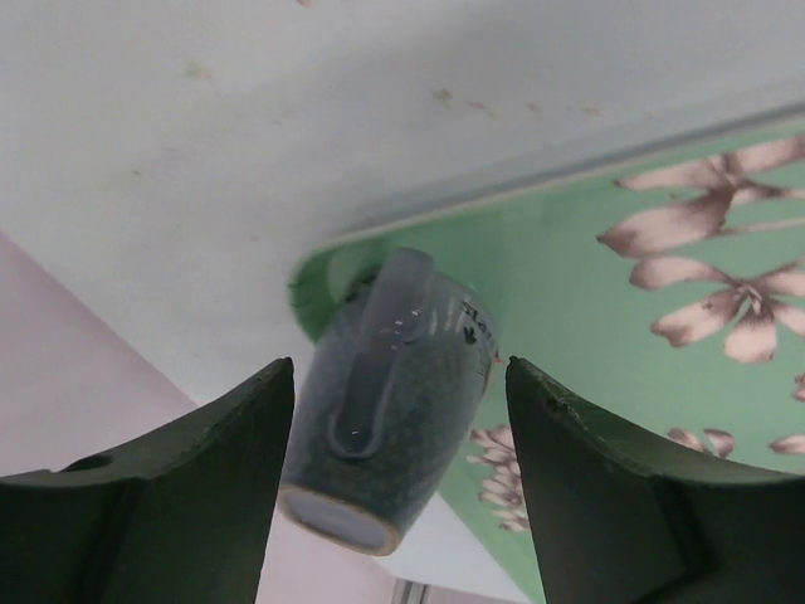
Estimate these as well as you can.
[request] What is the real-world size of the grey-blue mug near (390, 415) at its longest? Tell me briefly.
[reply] Around 10.0 cm long.
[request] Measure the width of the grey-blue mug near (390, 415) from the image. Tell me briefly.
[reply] About 6.0 cm, judging by the image.
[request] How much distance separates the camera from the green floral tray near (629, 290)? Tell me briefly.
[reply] Estimated at 16.5 cm.
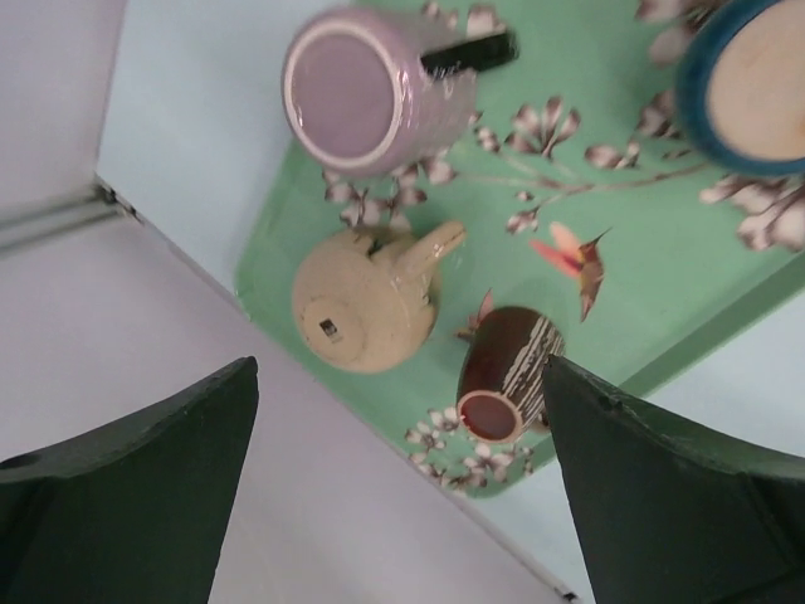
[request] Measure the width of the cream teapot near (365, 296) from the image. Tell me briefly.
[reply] About 9.7 cm, judging by the image.
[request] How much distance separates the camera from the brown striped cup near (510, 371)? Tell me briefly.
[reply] Estimated at 29.9 cm.
